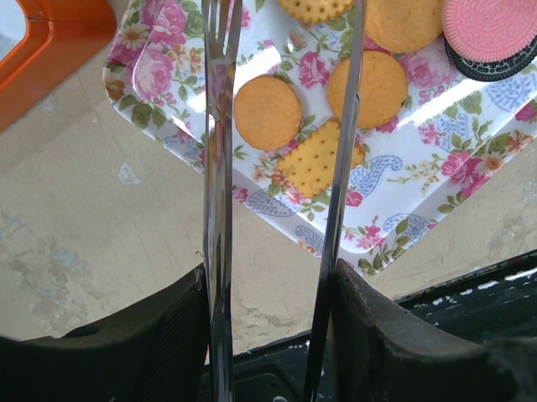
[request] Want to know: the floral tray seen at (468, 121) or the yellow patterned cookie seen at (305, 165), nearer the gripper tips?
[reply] The yellow patterned cookie.
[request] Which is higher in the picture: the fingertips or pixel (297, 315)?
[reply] The fingertips.
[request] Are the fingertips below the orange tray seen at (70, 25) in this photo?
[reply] Yes.
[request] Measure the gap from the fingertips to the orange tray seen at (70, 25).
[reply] 15.8 cm.
